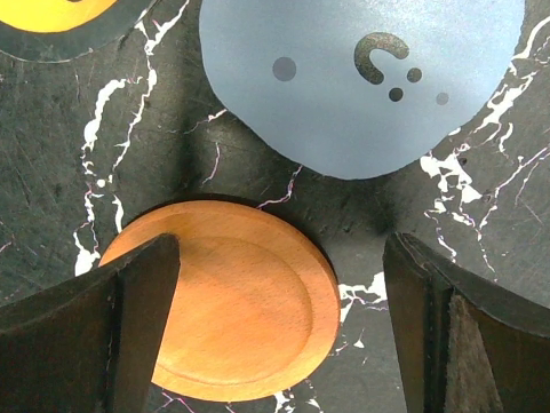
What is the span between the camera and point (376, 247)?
15.8cm

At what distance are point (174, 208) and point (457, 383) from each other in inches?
3.97

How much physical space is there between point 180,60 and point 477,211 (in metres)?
0.108

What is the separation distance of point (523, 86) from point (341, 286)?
0.299ft

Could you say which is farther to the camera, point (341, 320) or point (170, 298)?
point (341, 320)

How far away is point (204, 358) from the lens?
0.590 feet

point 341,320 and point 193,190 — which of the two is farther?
point 341,320

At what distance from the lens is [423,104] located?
0.132m

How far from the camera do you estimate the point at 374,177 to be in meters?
0.146

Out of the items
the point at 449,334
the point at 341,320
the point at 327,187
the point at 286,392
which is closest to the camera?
the point at 449,334

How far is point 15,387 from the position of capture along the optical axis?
0.214ft

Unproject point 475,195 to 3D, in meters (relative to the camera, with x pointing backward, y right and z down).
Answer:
(-0.146, 0.067, -0.004)

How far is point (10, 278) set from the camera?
0.574ft

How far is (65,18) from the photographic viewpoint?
12.9cm

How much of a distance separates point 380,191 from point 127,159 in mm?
83

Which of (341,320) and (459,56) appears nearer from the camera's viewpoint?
(459,56)

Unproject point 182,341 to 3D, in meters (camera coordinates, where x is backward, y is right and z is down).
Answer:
(-0.176, -0.035, 0.051)

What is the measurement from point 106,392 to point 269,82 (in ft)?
0.293

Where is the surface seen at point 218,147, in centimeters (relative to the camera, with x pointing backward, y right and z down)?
(-14.5, -1.8, -1.9)

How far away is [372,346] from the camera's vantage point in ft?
0.592

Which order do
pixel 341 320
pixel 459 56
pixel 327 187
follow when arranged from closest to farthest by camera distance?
1. pixel 459 56
2. pixel 327 187
3. pixel 341 320

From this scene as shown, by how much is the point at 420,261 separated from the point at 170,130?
85mm

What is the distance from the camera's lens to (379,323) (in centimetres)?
17.4
